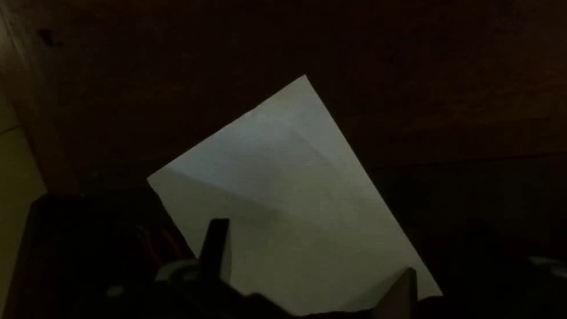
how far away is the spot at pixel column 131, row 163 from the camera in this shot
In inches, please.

21.7 in from the camera.

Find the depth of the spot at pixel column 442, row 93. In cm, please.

I'd estimate 41.9 cm.

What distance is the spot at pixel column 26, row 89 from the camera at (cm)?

Maybe 55.4 cm.

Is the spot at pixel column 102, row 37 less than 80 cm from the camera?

Yes

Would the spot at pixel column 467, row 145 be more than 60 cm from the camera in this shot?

No

